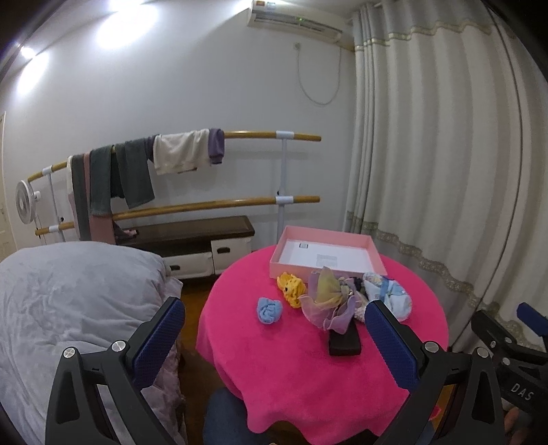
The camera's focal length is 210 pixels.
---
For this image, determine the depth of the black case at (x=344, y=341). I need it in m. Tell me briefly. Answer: Approximately 0.323 m.
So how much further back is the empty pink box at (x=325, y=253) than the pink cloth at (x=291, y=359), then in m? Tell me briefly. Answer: Around 0.345 m deeper.
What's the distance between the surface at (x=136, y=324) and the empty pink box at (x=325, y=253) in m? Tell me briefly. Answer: About 0.562 m, straight-line.
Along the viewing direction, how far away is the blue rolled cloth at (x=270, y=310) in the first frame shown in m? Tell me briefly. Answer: It's 0.382 m away.
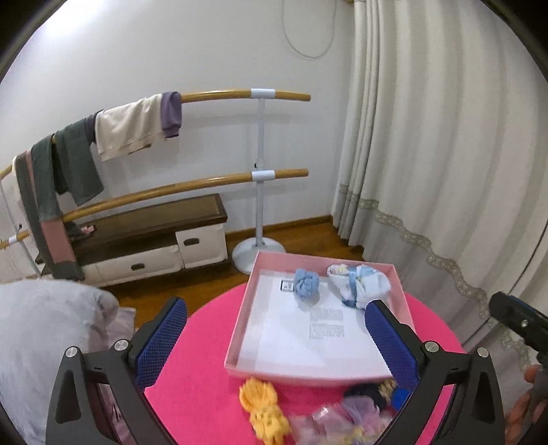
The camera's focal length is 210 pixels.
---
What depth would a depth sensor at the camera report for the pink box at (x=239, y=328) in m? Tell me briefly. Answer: Estimated at 0.278 m.
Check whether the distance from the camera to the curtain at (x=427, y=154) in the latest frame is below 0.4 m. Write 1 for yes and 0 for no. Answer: 0
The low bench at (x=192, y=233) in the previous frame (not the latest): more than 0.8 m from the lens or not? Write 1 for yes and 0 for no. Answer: 1
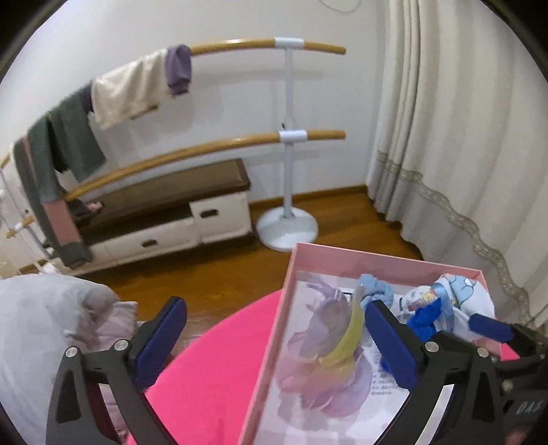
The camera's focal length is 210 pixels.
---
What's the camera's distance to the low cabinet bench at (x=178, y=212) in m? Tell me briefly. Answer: That's 0.991 m.
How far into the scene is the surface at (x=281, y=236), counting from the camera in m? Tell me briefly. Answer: Around 1.306 m.
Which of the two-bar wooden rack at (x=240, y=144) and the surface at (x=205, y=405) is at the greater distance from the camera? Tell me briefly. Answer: the two-bar wooden rack at (x=240, y=144)
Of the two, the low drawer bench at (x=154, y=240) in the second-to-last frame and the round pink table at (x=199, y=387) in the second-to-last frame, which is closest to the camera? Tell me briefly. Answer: It's the round pink table.
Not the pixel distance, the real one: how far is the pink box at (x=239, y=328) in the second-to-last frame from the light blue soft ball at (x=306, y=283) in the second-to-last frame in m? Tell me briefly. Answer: Straight line: 0.139 m.
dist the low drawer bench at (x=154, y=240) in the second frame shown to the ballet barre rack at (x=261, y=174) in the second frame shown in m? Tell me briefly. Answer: The distance is about 0.743 m.
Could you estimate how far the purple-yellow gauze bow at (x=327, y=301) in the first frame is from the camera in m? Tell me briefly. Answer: Estimated at 0.348 m.
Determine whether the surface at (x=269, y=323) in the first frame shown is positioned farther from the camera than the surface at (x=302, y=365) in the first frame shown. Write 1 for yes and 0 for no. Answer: 1
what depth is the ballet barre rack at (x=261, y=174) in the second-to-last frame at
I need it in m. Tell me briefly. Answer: Roughly 1.131 m from the viewpoint.
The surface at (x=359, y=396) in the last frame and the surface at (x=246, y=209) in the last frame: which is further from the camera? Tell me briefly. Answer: The surface at (x=246, y=209) in the last frame is more distant.
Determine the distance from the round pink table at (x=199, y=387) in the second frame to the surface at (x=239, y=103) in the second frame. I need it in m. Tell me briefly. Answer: Best guess: 1.413 m.
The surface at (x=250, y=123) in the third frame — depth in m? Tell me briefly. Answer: Approximately 1.075 m.
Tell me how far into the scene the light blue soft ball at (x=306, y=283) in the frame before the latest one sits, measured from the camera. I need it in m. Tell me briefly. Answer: I'd say 0.356 m.
